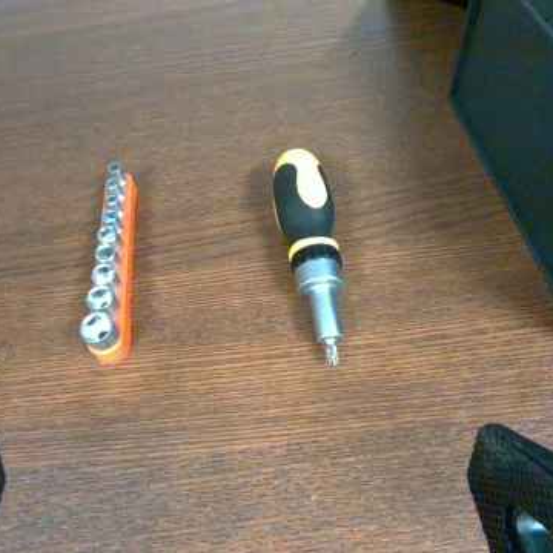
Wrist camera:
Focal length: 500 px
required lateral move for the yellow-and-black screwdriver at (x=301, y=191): Right.
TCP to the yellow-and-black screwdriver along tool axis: 17 centimeters.
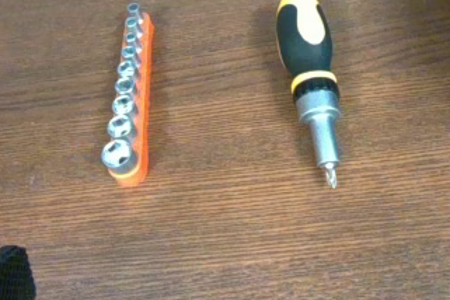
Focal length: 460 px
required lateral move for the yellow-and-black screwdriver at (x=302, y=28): Right.
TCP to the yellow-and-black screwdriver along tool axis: 17 centimeters.
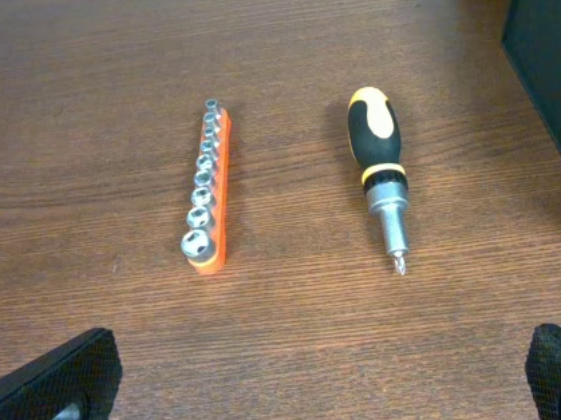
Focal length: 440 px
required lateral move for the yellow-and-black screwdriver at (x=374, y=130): Right.
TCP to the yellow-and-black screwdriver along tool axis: 17 centimeters.
